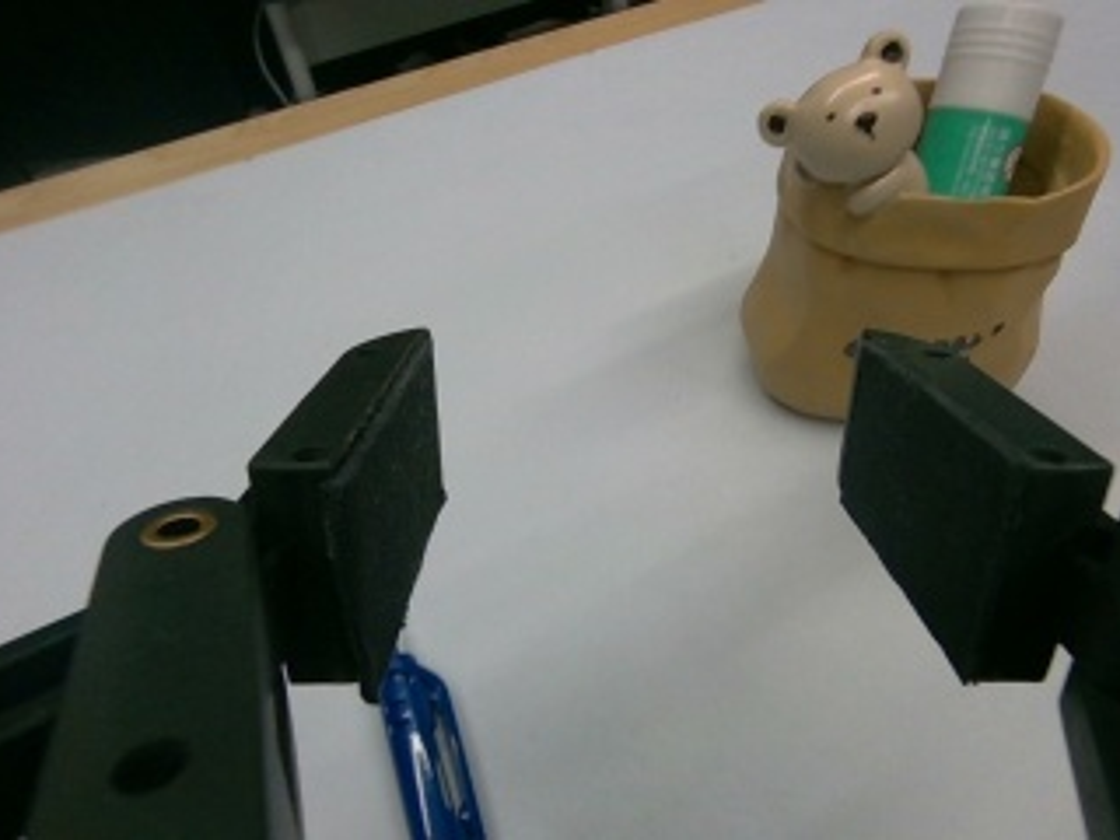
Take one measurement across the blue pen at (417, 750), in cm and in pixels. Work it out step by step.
Actual size ≈ 1.5 cm
Edge pixels: (392, 757), (459, 740)
Size in pixels = √((459 - 392)² + (757 - 740)²) = 69 px
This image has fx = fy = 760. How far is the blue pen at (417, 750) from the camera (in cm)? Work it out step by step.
Distance = focal length · actual size / size in pixels = 760 · 1.5 / 69 = 16.5 cm
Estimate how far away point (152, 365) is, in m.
0.28
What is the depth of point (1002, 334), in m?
0.20
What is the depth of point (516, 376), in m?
0.26
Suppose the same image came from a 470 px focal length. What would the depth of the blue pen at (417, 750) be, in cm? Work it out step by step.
Distance = focal length · actual size / size in pixels = 470 · 1.5 / 69 = 10.2 cm
